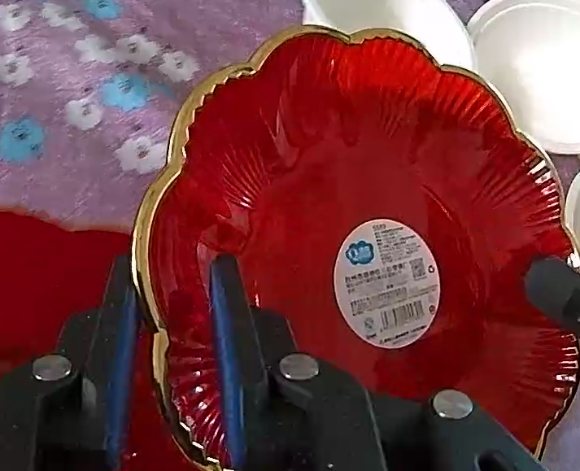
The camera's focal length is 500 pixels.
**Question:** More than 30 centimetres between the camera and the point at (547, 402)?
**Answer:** No.

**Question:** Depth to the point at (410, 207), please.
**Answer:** Approximately 18.1 centimetres.

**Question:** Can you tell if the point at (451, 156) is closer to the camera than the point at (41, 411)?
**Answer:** No.

